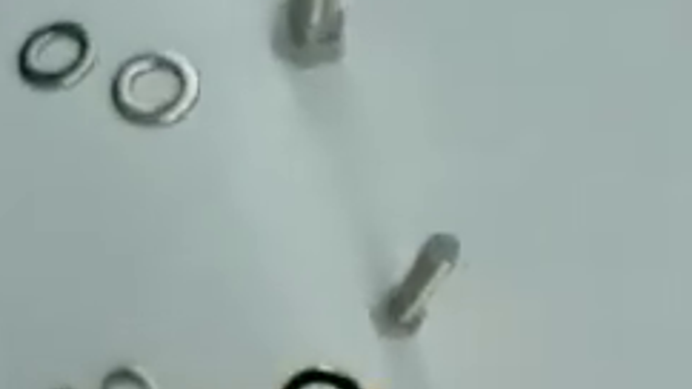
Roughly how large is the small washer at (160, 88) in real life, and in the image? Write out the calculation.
Real size ~ 3.6 cm
Endpoints: (112, 88), (198, 88)
Size in pixels = 198 - 112 = 86 px
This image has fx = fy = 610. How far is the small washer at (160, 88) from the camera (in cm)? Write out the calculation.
Depth = focal length * real size / size in pixels = 610 * 3.6 / 86 = 25.5 cm
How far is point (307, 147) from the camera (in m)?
0.230
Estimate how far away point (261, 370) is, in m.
0.184
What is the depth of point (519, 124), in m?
0.240
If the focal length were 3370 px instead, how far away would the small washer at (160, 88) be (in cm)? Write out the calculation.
Depth = focal length * real size / size in pixels = 3370 * 3.6 / 86 = 141.1 cm
